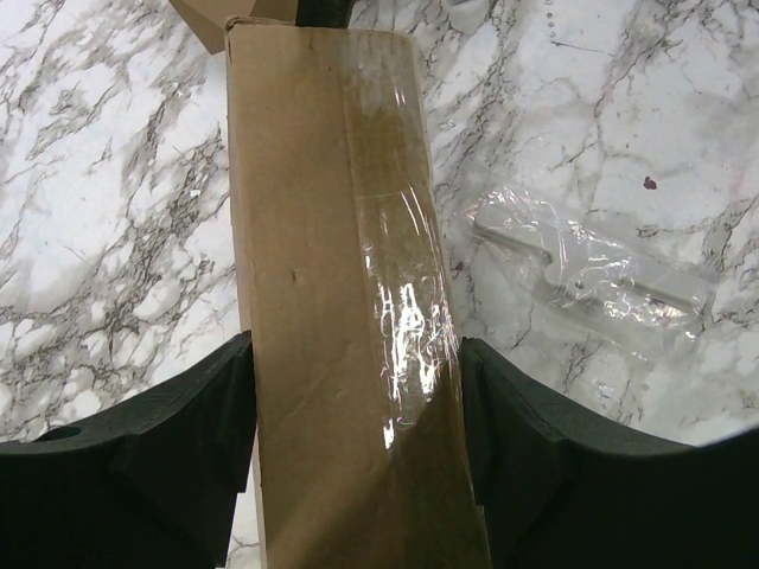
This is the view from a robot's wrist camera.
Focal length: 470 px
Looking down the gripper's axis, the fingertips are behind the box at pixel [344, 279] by 0.9 cm.
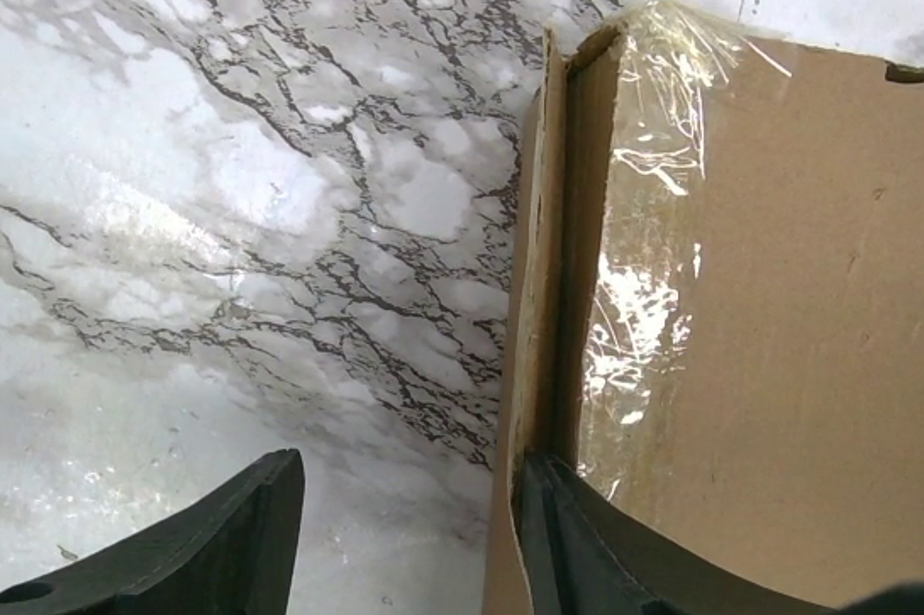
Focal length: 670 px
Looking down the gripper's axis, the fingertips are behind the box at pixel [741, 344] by 1.6 cm.
